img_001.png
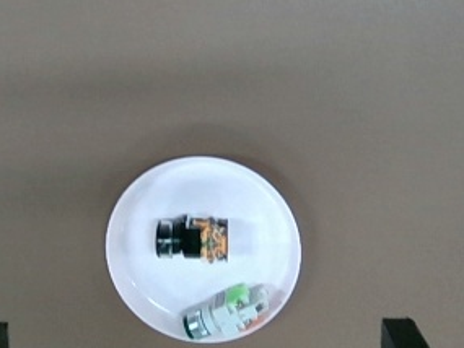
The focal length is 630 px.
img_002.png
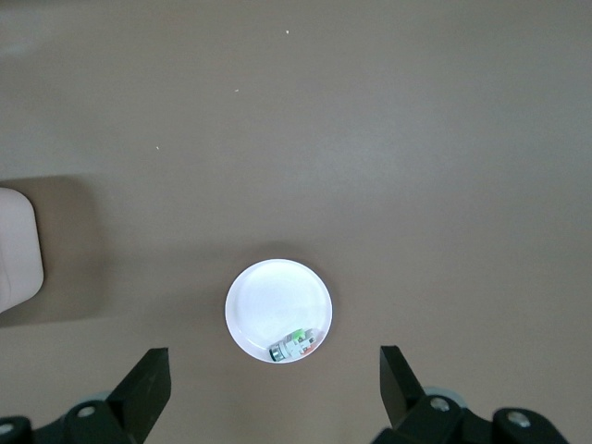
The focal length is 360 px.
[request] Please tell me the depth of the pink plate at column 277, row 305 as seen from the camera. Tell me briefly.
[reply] Somewhere near 63.0 centimeters.
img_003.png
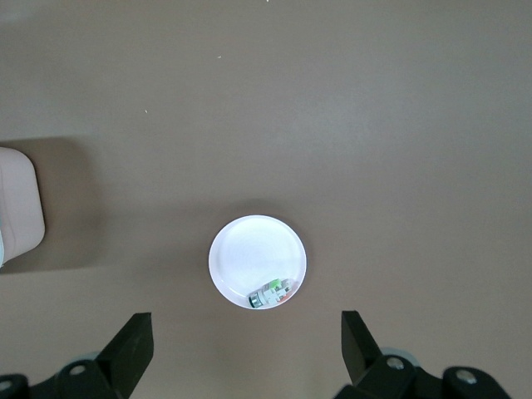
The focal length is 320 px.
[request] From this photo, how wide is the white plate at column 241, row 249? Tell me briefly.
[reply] It measures about 18.6 centimeters.
